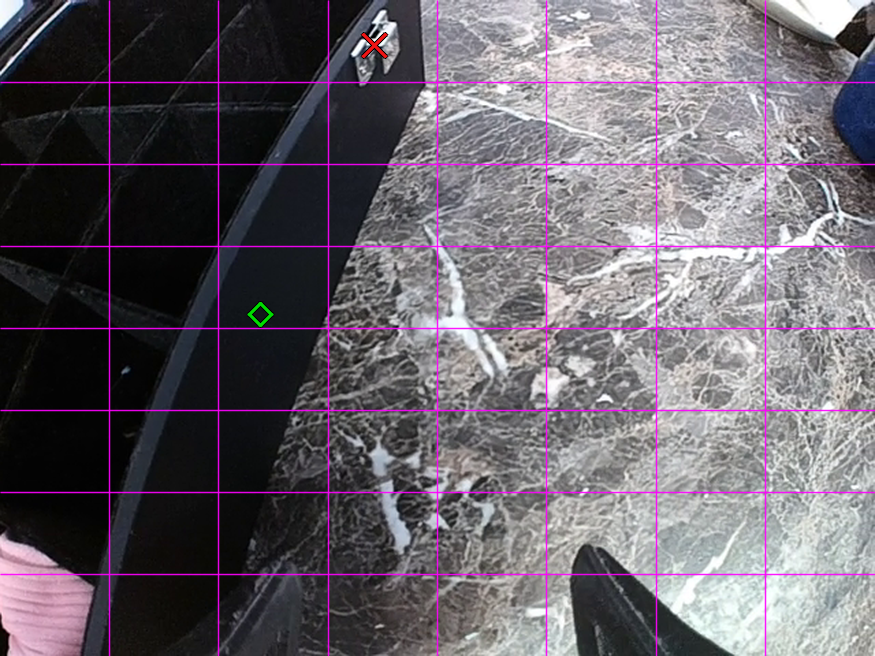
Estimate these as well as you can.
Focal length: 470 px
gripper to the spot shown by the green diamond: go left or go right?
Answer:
left
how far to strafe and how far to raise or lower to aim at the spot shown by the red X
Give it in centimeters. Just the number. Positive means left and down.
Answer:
2.0, -11.6
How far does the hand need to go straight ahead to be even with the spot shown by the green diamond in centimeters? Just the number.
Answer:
5.8
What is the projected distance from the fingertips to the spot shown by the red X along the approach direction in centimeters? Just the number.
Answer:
10.4
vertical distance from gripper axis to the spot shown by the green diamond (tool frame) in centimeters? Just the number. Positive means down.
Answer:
-3.6
